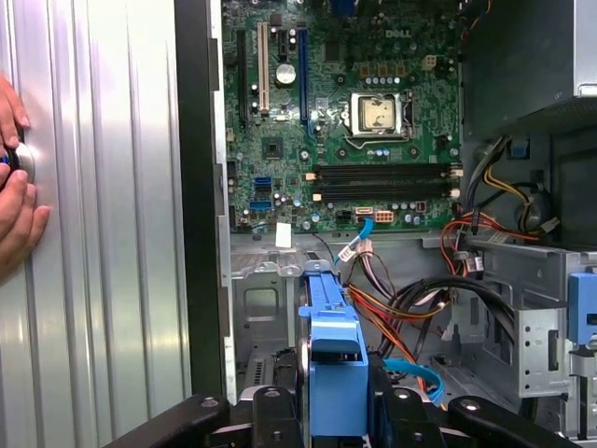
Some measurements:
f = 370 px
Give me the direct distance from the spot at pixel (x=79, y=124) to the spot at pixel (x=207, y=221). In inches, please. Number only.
10.2
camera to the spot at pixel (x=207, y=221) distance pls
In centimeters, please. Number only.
22.2
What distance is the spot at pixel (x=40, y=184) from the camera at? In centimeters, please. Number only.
38.4
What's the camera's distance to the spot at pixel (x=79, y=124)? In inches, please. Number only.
15.1
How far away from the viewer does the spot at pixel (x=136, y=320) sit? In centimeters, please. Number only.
39.6
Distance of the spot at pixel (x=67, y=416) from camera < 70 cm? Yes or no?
Yes
